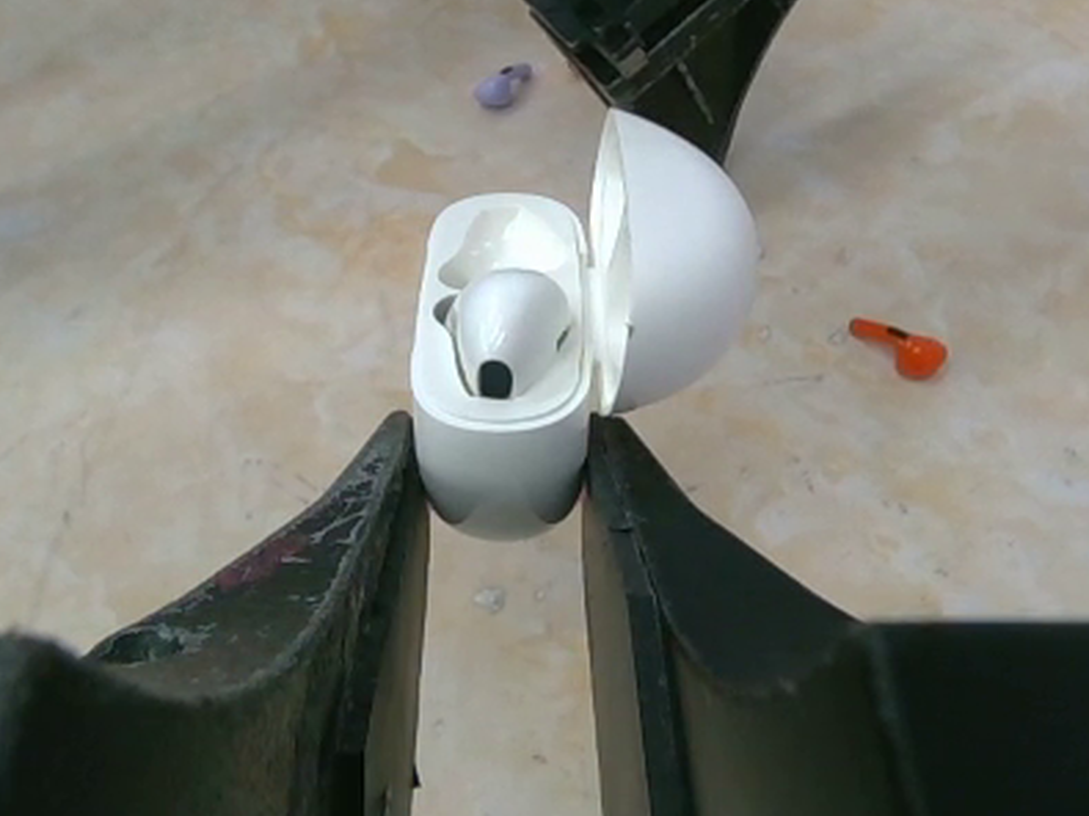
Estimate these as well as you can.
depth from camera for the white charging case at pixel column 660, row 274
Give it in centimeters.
11.2 centimeters from the camera.
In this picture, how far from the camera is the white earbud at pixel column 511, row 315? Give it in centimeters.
11.9 centimeters.
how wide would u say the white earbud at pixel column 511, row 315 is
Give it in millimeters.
I'd put it at 15 millimeters.
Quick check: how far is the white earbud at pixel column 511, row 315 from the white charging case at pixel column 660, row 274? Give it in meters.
I'd say 0.018 meters.
